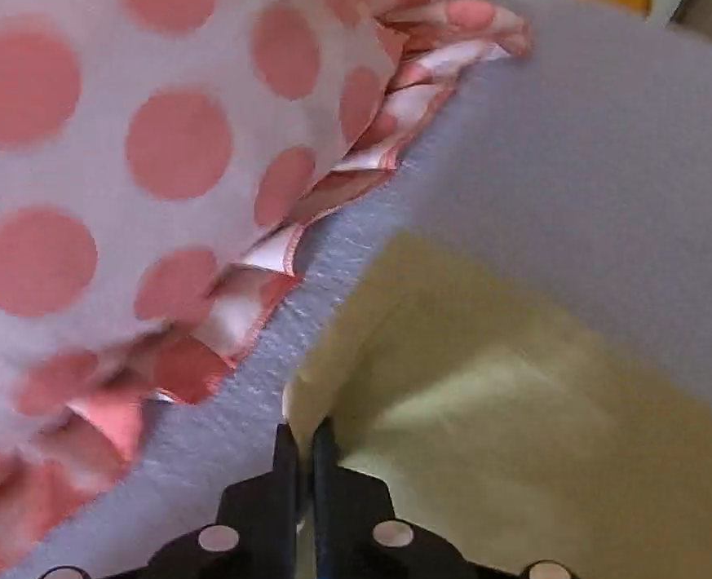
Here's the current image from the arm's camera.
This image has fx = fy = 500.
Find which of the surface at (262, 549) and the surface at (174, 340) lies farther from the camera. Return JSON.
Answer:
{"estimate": "surface at (174, 340)"}
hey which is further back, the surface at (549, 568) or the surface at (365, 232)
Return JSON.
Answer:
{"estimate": "surface at (365, 232)"}
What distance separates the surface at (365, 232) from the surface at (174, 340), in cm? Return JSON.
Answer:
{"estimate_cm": 6.8}
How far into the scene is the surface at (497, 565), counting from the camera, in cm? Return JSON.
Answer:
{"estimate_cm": 9.6}
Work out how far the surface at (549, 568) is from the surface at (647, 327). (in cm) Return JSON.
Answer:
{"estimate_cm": 8.1}
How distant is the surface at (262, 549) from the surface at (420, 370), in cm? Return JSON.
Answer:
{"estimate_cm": 6.4}
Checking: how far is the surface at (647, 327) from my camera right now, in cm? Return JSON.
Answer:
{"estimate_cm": 12.2}
